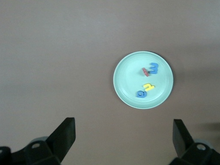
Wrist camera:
What would you say the width of the green plate at <127, 79> is? -> 20 centimeters.
the depth at the green plate at <127, 79>? -> 58 centimeters.
